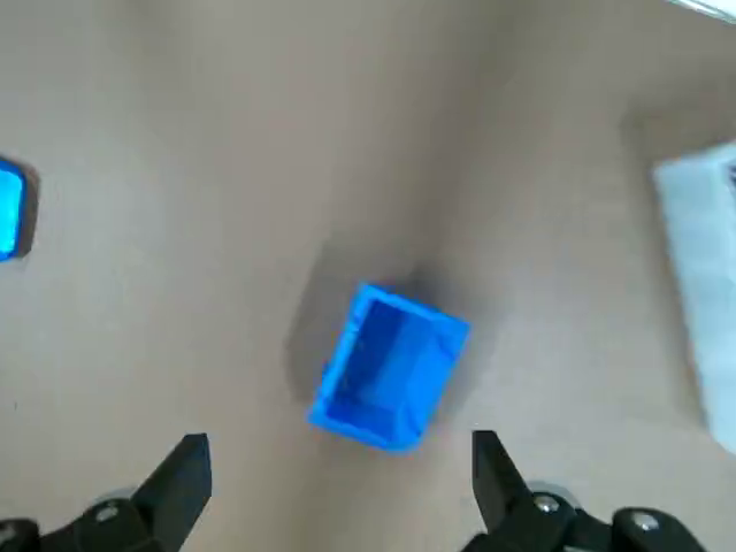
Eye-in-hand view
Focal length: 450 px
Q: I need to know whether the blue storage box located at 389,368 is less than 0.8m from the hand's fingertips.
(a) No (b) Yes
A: b
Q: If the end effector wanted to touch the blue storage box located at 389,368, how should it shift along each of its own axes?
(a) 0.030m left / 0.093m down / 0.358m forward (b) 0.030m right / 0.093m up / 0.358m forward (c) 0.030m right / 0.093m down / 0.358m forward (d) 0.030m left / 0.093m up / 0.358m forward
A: c
